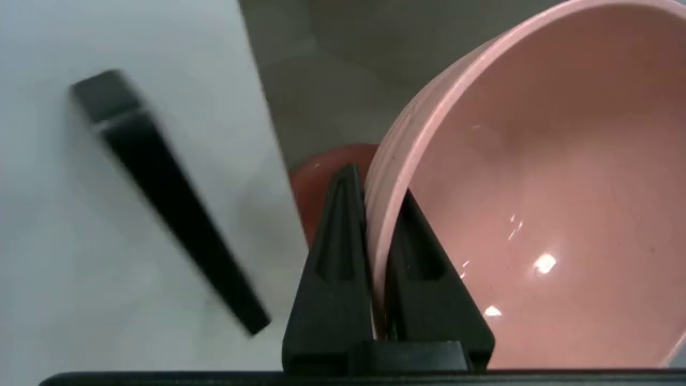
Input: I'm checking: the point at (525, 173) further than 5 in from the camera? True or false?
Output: True.
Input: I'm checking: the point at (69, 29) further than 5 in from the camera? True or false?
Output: False.
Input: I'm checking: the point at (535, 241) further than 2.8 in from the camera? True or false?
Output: True.
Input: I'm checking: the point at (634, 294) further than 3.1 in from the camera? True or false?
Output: True.
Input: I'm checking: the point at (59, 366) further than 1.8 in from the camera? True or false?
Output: True.
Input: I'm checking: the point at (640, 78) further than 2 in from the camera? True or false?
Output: True.
